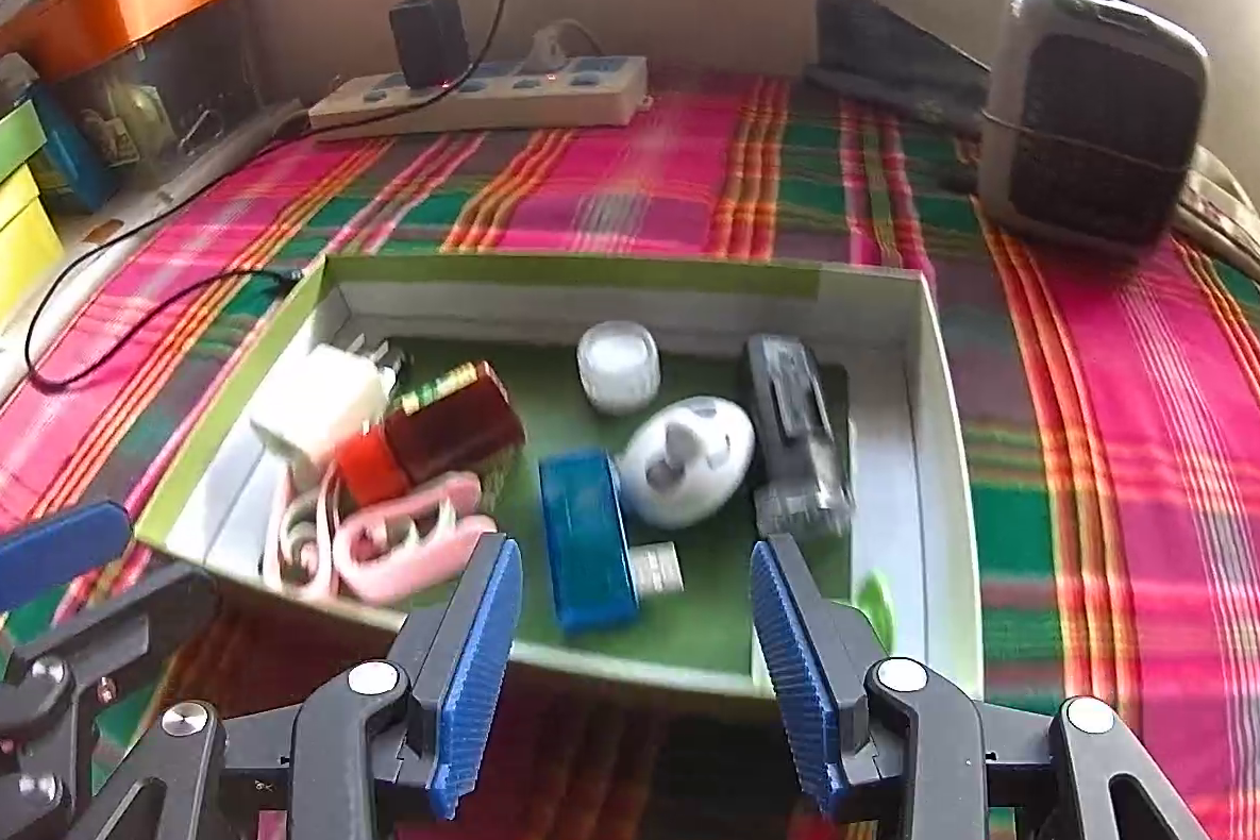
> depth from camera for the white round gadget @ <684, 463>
18.5 cm
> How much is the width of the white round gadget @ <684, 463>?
4.4 cm
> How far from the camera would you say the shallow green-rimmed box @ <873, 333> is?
22.9 cm
